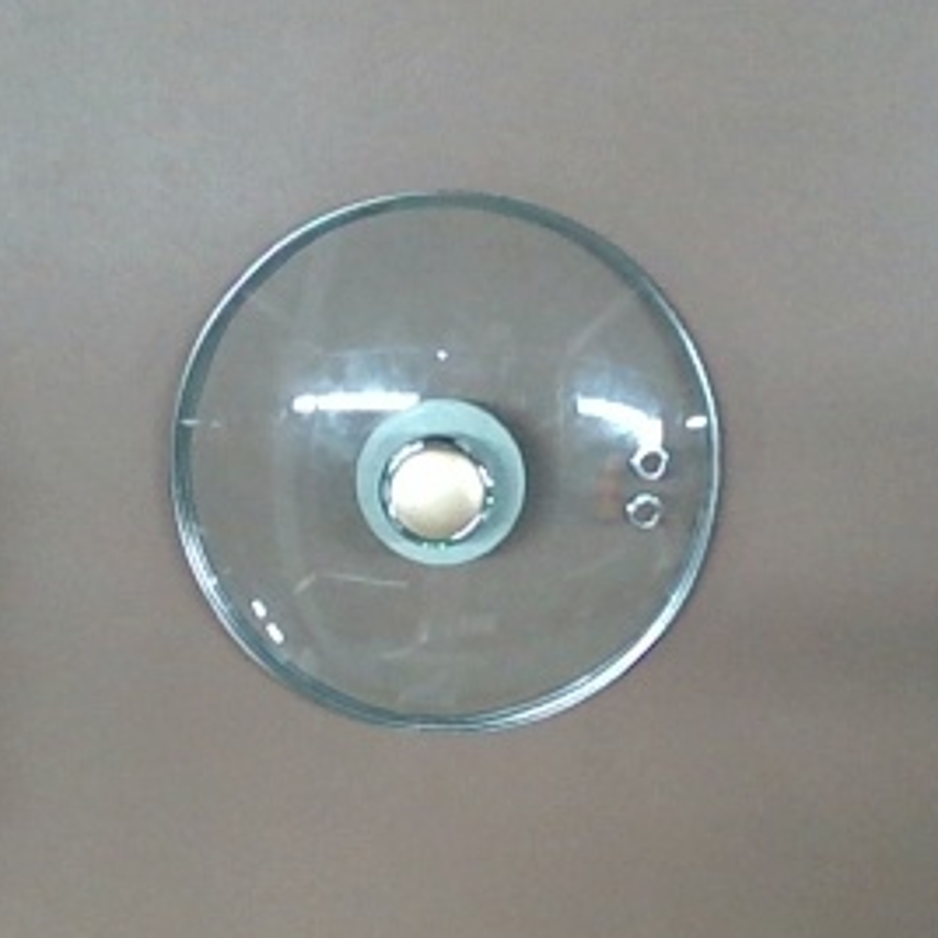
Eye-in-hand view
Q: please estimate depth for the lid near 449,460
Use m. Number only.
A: 0.538
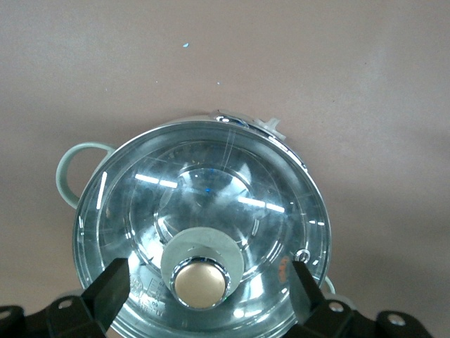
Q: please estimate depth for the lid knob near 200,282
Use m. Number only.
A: 0.198
